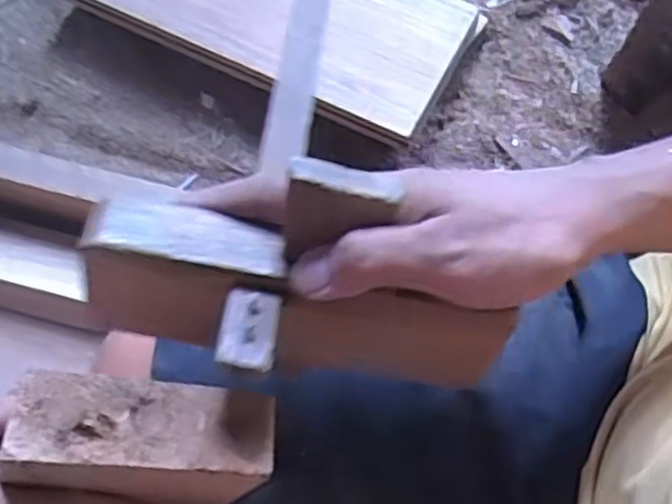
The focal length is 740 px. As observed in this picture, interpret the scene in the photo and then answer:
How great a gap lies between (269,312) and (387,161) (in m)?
0.560

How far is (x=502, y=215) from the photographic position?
11.19 inches

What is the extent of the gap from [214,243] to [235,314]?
0.104 ft

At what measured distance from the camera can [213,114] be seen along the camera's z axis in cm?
86.5

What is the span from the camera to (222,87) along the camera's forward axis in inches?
34.56

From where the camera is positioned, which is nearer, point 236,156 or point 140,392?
point 140,392

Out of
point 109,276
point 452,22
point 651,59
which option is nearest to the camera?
point 109,276

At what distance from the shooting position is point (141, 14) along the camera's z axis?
2.787 feet

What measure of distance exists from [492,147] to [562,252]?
1.846 feet

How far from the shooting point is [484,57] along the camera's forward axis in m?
0.878

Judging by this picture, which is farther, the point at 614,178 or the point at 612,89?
the point at 612,89

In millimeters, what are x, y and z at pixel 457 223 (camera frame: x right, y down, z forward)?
(46, -10, 279)

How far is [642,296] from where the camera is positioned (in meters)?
0.428

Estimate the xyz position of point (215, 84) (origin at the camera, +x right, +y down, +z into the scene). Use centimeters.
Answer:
(-13.8, -19.4, 87.7)

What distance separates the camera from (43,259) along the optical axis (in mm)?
748

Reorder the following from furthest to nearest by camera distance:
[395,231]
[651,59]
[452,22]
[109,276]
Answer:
1. [452,22]
2. [651,59]
3. [109,276]
4. [395,231]

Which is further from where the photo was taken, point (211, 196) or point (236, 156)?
point (236, 156)

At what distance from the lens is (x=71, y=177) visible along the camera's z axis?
0.736 m

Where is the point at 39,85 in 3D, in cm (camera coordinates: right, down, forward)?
(-34.0, -19.0, 88.5)

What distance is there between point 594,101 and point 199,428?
66.6 centimetres

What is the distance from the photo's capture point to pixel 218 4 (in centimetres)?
84.3

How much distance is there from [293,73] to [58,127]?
0.544 metres
